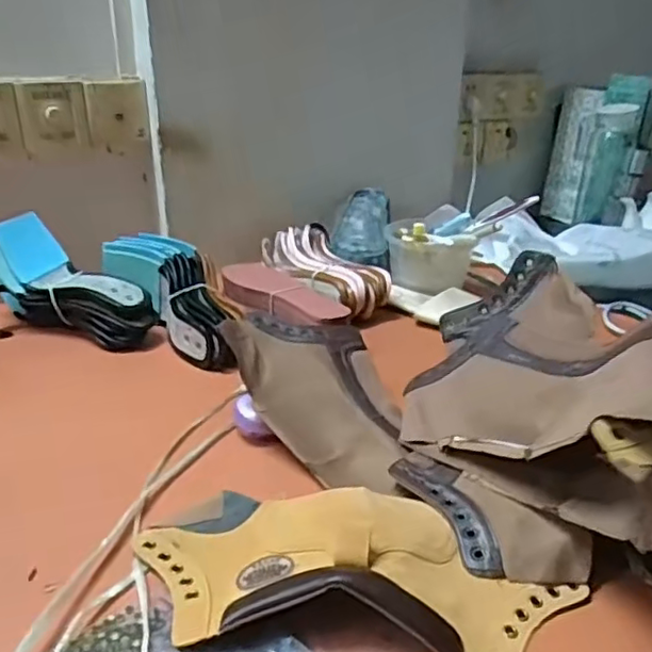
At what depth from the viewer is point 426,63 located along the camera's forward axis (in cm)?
114.5

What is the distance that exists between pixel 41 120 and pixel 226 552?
0.664m

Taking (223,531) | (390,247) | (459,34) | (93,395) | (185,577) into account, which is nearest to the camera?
(185,577)

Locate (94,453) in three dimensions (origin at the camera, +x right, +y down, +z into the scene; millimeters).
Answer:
(-255, 140, 719)

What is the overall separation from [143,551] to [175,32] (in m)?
0.677

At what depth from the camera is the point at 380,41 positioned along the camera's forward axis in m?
1.134

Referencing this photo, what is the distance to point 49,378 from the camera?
73.0 cm

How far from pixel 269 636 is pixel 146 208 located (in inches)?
28.69

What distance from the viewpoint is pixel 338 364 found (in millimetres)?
630

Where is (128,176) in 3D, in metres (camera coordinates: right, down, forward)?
(-0.291, -0.220, 0.959)

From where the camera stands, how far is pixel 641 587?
446mm

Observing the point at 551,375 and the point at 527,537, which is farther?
the point at 551,375

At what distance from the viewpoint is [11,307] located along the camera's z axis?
32.20 inches

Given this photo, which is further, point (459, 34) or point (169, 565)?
point (459, 34)

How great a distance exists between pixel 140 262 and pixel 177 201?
206 mm

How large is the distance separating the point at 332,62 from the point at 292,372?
741mm

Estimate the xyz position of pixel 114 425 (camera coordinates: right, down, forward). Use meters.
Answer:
(-0.240, 0.113, 0.740)

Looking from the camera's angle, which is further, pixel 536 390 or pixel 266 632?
pixel 536 390

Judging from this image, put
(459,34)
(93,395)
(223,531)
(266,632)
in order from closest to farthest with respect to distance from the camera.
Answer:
(266,632) < (223,531) < (93,395) < (459,34)

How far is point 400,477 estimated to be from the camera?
0.527 metres

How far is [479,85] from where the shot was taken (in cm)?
117.5

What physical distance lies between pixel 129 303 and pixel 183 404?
5.37 inches

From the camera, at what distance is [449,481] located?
1.743 ft
